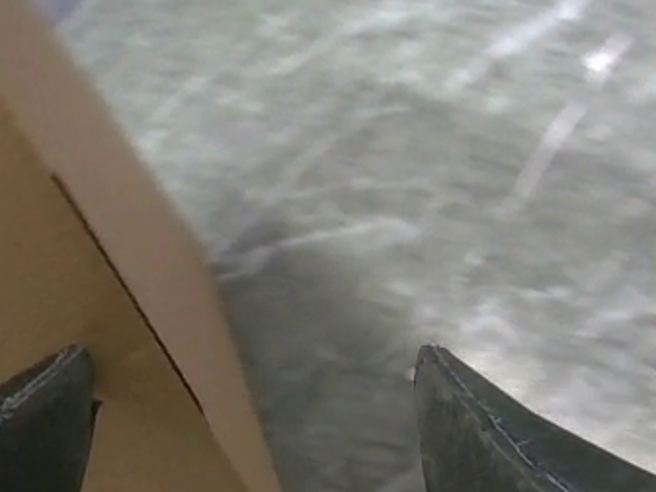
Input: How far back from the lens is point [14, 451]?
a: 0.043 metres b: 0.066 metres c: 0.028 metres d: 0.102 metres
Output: d
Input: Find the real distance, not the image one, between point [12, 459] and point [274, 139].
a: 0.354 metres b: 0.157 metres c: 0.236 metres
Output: a
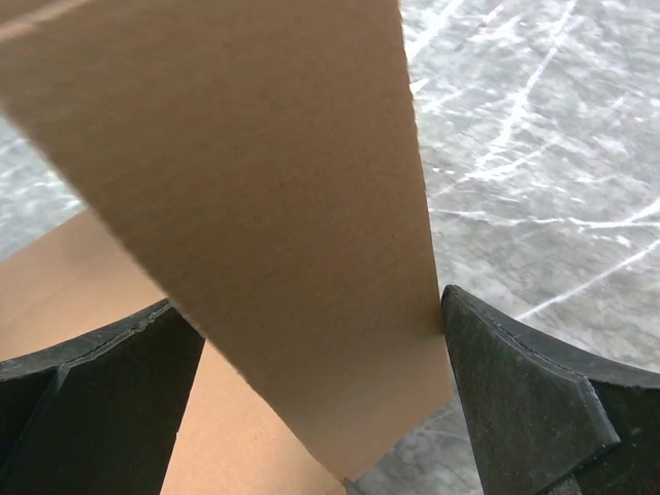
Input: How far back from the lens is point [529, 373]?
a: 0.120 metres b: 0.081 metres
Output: b
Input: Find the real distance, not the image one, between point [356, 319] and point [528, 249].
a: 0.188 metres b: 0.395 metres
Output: a
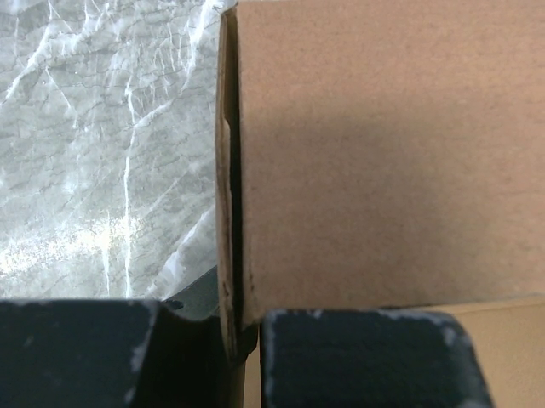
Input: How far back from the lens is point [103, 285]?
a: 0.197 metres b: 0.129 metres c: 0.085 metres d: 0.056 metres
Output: a
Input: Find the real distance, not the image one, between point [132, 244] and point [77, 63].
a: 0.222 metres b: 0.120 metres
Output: b
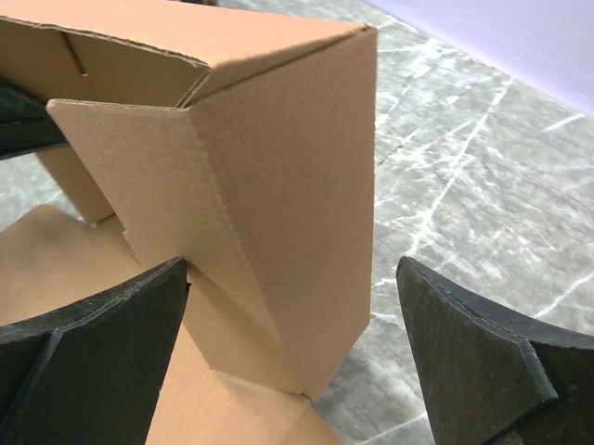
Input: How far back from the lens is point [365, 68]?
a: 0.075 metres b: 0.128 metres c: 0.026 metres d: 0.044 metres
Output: b
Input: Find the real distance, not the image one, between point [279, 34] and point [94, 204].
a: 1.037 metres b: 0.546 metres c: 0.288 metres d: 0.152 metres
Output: c
